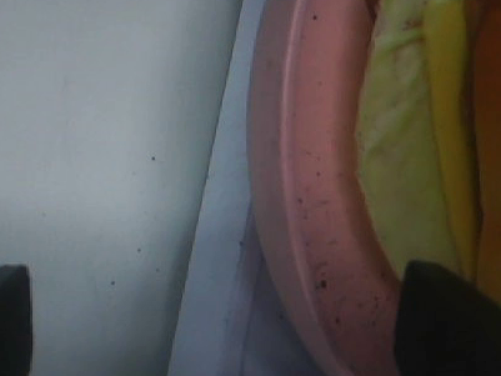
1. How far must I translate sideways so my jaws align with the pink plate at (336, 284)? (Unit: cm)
3.6 cm right
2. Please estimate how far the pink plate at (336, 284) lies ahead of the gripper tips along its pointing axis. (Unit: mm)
55 mm
